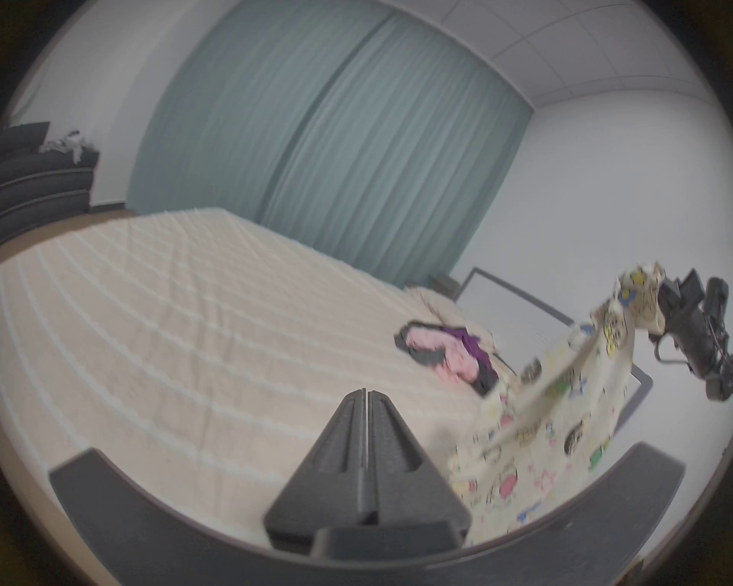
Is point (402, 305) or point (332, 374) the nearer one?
point (332, 374)

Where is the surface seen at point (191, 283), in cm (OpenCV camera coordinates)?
(-42.3, -2.3, 38.5)

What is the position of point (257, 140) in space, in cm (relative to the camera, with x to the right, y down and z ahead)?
(-82.2, -116.3, 116.2)

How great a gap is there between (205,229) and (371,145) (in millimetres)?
1309

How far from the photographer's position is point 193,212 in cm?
78.3

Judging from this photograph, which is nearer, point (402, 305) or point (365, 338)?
point (365, 338)

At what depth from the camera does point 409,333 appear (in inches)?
27.32

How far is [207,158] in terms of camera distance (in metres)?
1.127

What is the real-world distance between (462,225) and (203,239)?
1949 millimetres

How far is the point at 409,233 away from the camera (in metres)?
1.651

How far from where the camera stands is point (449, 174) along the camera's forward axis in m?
1.489

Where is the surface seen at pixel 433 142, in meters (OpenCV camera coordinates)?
(0.574, -1.258, 1.365)

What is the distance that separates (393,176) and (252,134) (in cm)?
117.3

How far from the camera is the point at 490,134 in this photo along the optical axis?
1.369 m

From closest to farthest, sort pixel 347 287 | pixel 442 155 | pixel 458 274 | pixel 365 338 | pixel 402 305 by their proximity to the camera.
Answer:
1. pixel 365 338
2. pixel 347 287
3. pixel 402 305
4. pixel 442 155
5. pixel 458 274

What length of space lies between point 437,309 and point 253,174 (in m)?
1.663

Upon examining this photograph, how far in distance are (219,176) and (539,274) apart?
2.425m

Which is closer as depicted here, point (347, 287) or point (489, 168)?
point (347, 287)

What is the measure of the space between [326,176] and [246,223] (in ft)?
2.338

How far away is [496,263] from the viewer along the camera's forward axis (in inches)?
54.91

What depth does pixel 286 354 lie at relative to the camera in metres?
0.375

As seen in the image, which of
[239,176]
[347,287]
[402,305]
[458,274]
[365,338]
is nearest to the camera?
[365,338]

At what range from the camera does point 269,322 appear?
0.435m
